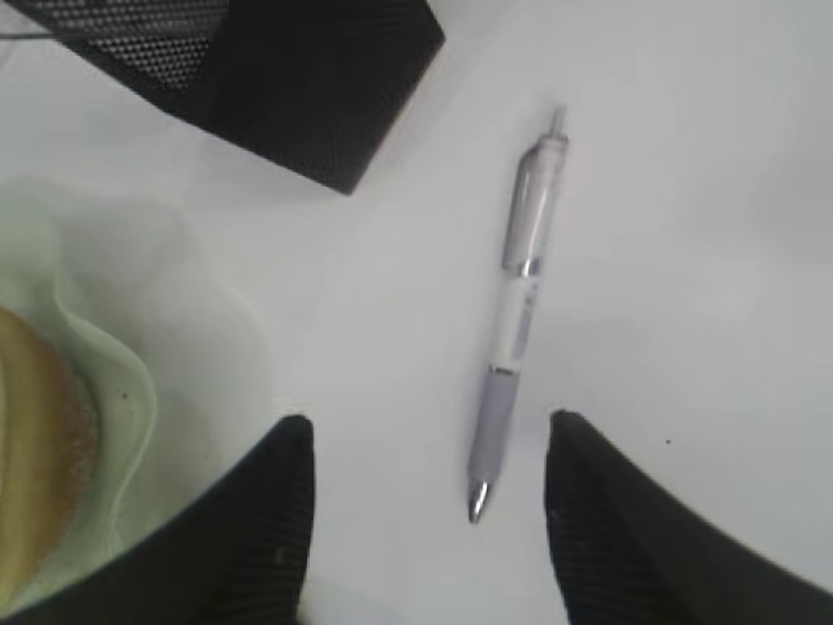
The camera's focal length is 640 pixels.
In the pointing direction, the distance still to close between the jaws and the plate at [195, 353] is 13.8 cm.
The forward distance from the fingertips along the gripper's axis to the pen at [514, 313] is 10.5 cm.
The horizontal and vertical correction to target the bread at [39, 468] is 13.7 cm to the left and 6.8 cm down.
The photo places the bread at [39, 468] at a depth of 23.0 cm.
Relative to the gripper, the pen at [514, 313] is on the right.
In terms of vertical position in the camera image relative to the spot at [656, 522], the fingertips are further up.
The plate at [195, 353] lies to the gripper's left.
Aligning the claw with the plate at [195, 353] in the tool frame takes 9.5 cm to the left and 4.7 cm down.
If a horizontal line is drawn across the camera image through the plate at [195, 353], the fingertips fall below it.
